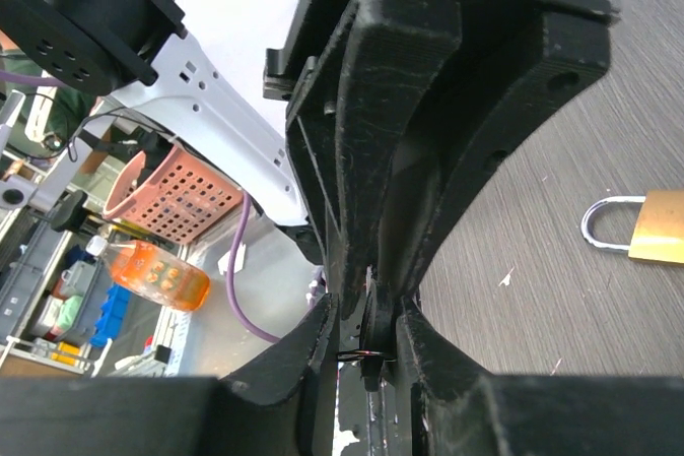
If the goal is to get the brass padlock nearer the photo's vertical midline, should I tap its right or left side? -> right
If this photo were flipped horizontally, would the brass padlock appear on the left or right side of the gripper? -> left
